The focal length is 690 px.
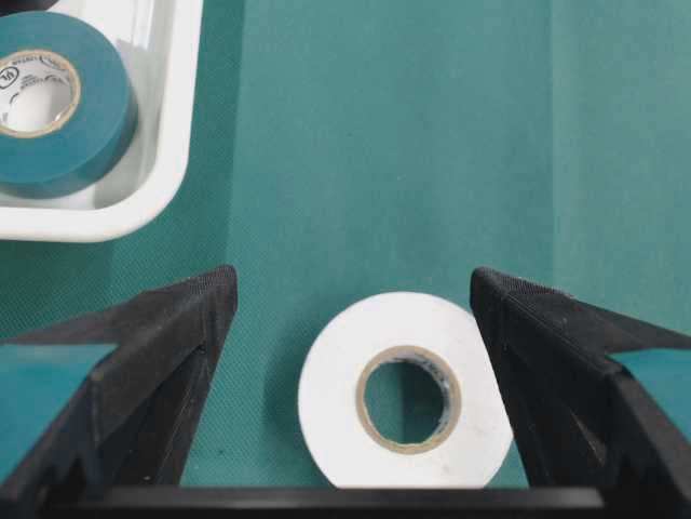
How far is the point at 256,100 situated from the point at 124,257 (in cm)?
8.5

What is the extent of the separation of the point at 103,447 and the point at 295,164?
0.582 feet

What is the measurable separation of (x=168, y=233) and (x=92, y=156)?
0.040 m

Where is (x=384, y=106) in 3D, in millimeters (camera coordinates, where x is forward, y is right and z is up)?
(290, 22, 63)

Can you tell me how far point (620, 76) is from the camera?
11.86 inches

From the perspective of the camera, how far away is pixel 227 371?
0.834 ft

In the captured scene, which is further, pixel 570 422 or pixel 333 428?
pixel 333 428

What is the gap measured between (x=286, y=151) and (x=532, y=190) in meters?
0.102

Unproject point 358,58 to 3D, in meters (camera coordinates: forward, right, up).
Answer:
(0.296, 0.011, 0.084)

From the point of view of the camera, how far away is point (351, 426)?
0.766ft

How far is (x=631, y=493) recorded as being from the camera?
0.271ft

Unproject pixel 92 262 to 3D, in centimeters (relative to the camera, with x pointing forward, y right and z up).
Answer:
(26.3, -9.3, -0.3)

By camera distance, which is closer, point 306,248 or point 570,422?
point 570,422

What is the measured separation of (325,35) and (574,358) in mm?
231

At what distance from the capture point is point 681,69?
0.998ft

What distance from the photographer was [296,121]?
0.285 meters

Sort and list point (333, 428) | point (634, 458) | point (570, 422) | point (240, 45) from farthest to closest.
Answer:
1. point (240, 45)
2. point (333, 428)
3. point (570, 422)
4. point (634, 458)

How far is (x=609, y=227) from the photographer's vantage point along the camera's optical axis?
0.280 meters

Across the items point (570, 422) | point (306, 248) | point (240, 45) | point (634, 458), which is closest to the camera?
point (634, 458)

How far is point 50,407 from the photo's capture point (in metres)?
0.092

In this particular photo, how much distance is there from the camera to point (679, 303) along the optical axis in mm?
272

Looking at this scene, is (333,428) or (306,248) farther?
(306,248)

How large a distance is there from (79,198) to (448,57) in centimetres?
16.5
